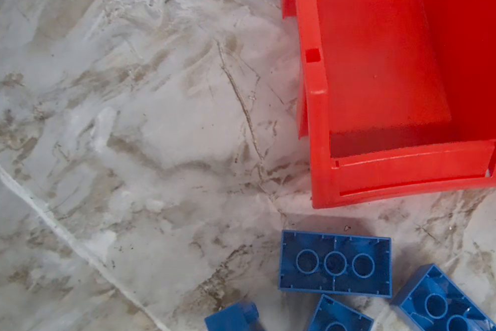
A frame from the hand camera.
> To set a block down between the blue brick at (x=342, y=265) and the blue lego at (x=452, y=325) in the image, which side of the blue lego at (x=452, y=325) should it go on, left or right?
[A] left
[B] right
A
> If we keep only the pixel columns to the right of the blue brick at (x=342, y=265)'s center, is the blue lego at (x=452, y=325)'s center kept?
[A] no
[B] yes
B
